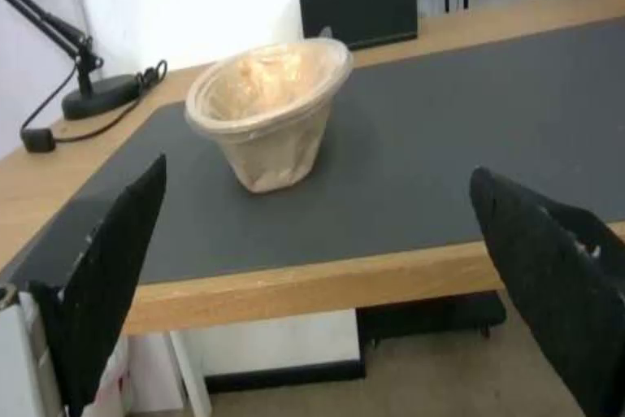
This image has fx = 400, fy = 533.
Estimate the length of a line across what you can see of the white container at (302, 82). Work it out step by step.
True size: about 13.7 cm
Edge pixels: (223, 151), (345, 45)
Size in pixels = sqrt((345 - 223)^2 + (151 - 45)^2) = 162 px
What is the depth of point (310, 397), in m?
1.180
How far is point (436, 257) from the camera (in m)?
0.255
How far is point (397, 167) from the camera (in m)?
0.346
